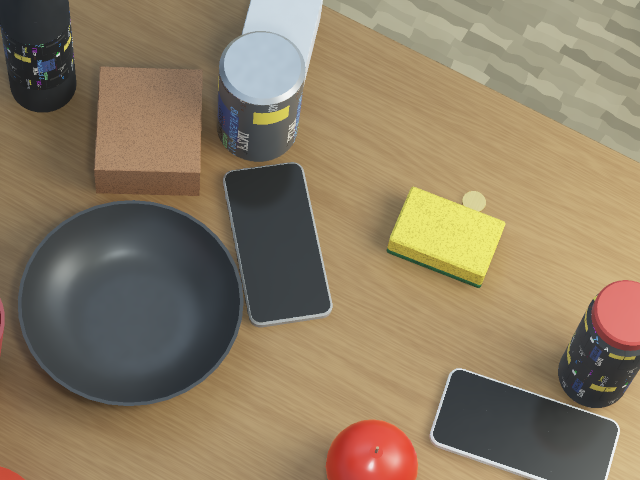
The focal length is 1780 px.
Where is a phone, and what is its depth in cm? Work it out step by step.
Position in the image: (277, 244)
Opposite edges: (236, 252), (317, 236)
Size in the image = sqrt((317 - 236)**2 + (252 - 236)**2) = 83 px
Physical size ~ 7.2 cm
Distance = focal length * physical size / size in the image = 1780 * 7.2 / 83 = 154.4 cm
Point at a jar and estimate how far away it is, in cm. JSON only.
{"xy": [604, 347], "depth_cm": 141.1}
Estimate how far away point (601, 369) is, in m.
1.442
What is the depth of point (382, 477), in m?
1.412
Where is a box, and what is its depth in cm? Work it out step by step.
Position in the image: (148, 131)
Opposite edges: (146, 194), (150, 68)
Size in the image = sqrt((150 - 146)**2 + (194 - 68)**2) = 126 px
Physical size ~ 11.3 cm
Distance = focal length * physical size / size in the image = 1780 * 11.3 / 126 = 159.6 cm
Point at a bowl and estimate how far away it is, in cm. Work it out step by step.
Position in the image: (130, 303)
Opposite edges: (18, 303), (243, 303)
Size in the image = 243 - 18 = 225 px
Physical size ~ 18.8 cm
Distance = focal length * physical size / size in the image = 1780 * 18.8 / 225 = 148.7 cm
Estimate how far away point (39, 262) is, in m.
1.506
